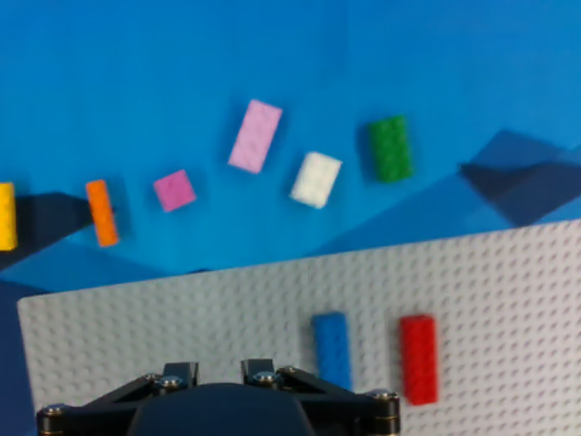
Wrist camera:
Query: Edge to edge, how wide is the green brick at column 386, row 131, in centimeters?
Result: 1.8 centimeters
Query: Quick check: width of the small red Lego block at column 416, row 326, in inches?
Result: 0.7 inches
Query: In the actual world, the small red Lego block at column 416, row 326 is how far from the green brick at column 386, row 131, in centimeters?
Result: 10.5 centimeters
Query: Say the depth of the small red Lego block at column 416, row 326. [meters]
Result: 0.294 meters
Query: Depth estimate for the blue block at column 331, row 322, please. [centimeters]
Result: 29.0 centimeters
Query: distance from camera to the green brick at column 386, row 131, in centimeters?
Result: 27.7 centimeters
